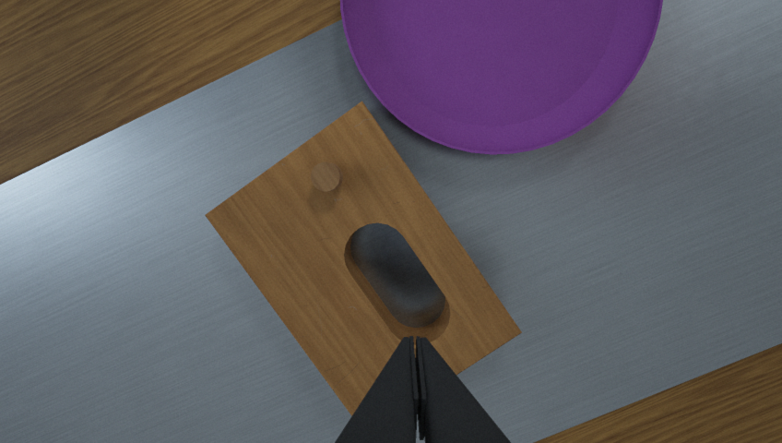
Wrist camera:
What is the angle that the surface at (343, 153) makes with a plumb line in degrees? 90
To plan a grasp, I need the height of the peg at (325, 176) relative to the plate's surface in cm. 0.9
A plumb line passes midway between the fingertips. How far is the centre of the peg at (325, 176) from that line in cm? 6.8
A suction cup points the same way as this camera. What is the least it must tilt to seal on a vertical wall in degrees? 84
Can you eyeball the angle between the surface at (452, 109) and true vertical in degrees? 90
